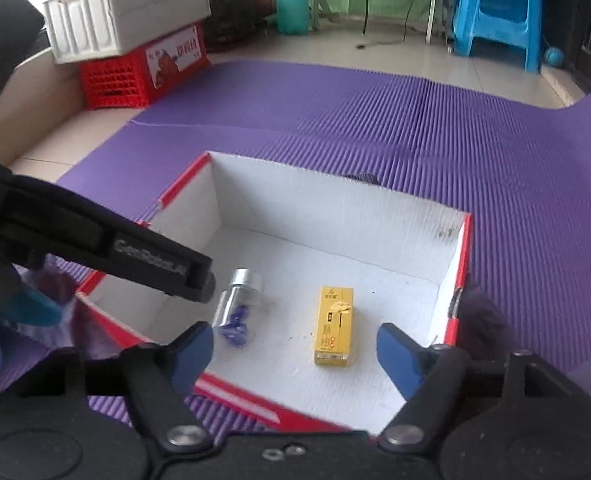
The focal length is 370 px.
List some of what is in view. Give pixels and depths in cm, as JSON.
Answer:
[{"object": "purple ribbed mat", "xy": [553, 182], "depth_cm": 55.4}, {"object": "blue stool", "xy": [498, 13], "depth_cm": 105.4}, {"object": "red crate", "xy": [141, 68], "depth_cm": 79.6}, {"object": "small yellow carton", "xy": [335, 326], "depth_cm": 33.1}]

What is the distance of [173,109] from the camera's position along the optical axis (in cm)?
79.7

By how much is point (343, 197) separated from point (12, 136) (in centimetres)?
88.1

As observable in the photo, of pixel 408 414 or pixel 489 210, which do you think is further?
pixel 489 210

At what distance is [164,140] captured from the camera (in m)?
0.687

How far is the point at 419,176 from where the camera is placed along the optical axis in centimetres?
56.7

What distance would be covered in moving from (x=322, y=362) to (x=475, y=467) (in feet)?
0.973

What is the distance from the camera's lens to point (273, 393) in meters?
0.319

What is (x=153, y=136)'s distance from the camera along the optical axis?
70.7cm

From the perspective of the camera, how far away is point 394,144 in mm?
642

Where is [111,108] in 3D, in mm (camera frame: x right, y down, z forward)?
(-494, -353, 864)

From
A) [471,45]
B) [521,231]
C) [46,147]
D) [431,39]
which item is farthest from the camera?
[431,39]

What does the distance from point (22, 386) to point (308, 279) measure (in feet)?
1.160

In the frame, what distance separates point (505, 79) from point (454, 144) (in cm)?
61.2

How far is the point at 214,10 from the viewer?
3.566 ft

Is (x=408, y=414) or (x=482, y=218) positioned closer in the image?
(x=408, y=414)

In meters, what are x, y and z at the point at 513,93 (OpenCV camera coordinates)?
(0.652, -0.441, 0.904)

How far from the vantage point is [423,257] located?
0.374 m
